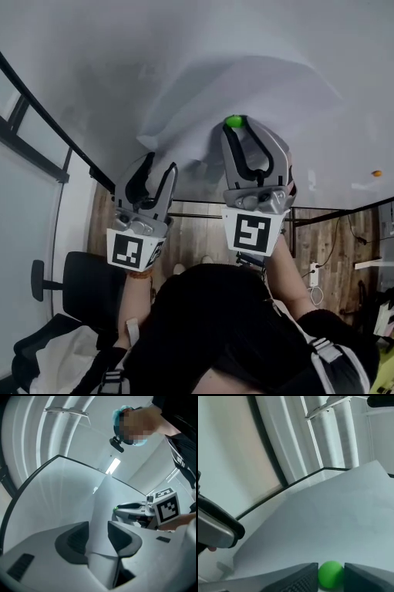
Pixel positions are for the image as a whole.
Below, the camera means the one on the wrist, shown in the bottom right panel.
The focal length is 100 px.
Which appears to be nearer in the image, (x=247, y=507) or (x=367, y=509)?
(x=367, y=509)

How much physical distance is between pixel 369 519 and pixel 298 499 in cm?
17.8

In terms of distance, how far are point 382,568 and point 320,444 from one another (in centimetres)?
90.5

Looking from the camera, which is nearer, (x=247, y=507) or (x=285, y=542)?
(x=285, y=542)

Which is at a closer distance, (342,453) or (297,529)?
(297,529)

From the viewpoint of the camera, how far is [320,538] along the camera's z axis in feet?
0.462

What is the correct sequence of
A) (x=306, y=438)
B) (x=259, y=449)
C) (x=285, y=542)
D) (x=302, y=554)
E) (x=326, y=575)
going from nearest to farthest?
(x=326, y=575), (x=302, y=554), (x=285, y=542), (x=306, y=438), (x=259, y=449)

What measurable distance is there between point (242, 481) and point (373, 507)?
1.314 meters

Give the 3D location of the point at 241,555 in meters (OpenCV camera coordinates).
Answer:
(-0.121, 0.118, 0.190)

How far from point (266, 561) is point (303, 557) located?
67 mm

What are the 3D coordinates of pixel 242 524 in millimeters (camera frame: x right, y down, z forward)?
(-162, 84, 303)

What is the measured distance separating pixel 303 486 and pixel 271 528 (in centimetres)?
18.9

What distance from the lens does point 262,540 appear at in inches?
7.76

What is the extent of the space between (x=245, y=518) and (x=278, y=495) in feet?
0.432

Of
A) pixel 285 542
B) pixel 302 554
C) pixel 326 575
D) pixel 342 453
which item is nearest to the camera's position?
pixel 326 575

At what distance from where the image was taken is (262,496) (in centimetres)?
133.5

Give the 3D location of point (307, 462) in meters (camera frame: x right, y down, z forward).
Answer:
(0.112, -0.341, 1.104)

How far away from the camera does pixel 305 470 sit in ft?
3.652

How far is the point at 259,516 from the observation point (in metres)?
0.292

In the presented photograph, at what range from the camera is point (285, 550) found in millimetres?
152

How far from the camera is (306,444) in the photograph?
3.371ft

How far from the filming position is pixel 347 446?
0.603 metres

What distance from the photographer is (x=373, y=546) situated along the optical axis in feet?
0.294
